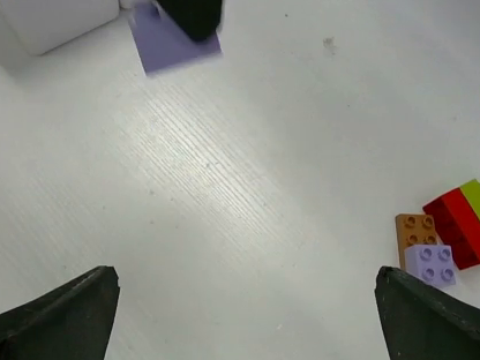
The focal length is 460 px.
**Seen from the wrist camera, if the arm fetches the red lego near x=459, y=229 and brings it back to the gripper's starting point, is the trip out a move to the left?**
no

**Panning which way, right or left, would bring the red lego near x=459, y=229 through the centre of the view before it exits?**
right

